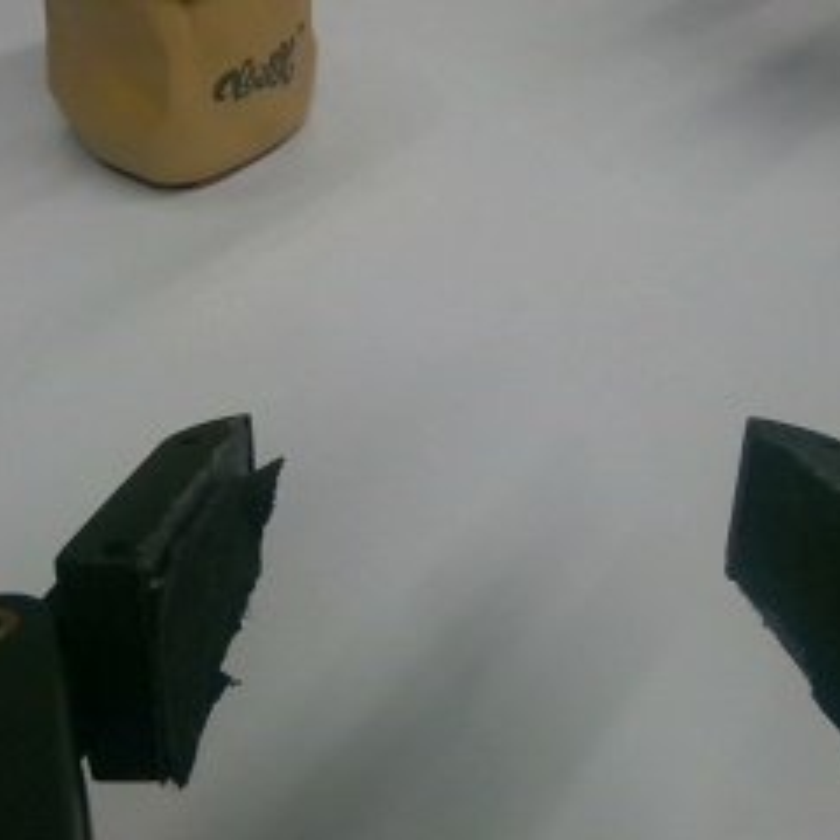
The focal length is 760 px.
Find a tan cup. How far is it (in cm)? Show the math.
Pixel: (180, 75)
Endpoints: (54, 92), (309, 92)
Apparent span = 309 - 54 = 255 px
Physical span ≈ 7.7 cm
Depth = focal length · physical span / apparent span = 760 · 7.7 / 255 = 22.9 cm
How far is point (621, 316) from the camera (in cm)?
24.0
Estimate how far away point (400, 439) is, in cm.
20.1
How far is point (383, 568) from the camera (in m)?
0.179
